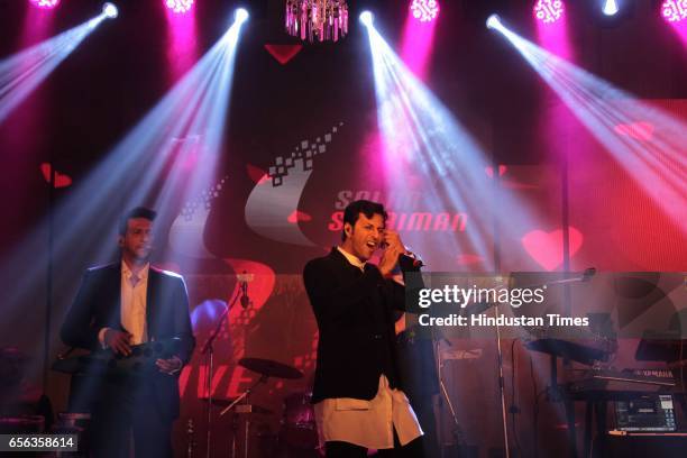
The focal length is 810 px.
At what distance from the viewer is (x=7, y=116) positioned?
7973 mm

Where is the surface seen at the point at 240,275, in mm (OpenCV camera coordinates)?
(-1020, 463, 8008)

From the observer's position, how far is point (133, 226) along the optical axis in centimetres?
548

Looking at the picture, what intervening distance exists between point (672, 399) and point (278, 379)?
145 inches

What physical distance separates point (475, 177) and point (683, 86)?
2324 millimetres

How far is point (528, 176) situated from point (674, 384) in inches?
118

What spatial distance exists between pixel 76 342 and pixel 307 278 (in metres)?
2.25

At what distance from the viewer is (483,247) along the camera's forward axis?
8.12m

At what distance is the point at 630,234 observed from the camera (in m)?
8.18

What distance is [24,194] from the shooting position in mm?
7969

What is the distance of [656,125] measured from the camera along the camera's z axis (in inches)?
325

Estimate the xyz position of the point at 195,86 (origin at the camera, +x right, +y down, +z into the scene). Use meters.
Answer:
(-1.50, -1.45, 8.20)

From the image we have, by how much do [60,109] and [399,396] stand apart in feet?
19.6

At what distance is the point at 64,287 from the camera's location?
7898 millimetres

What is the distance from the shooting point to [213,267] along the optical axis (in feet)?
26.3

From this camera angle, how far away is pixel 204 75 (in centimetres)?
823

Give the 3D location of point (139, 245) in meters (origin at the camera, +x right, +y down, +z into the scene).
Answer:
(-1.37, 0.11, 5.44)

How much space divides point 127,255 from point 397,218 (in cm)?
337
